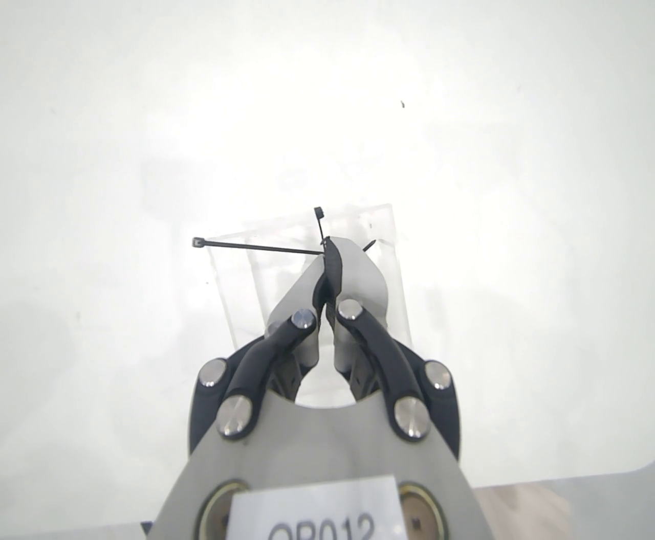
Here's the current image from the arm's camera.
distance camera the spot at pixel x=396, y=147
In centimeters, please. Close to 14.3 cm.
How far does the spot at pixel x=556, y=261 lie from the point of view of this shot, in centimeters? It's about 15.6 cm away.
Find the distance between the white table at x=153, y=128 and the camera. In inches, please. Maybe 5.5 in.
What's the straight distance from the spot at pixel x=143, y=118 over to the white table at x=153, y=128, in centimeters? Best guess: 0.8 cm.
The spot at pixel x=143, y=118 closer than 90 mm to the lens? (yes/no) no
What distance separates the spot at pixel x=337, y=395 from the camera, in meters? About 0.166 m.
